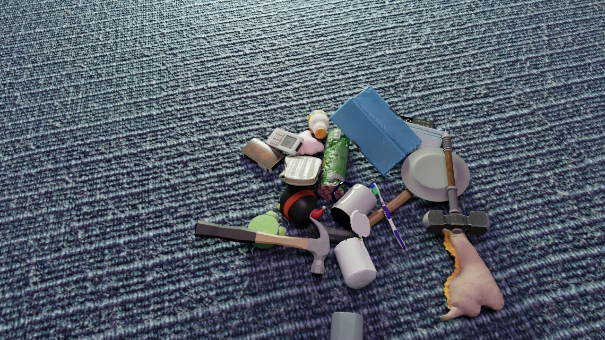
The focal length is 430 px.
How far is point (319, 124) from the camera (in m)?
1.291
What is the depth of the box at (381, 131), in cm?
123.4
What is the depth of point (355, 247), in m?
0.994
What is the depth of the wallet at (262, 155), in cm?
129.8
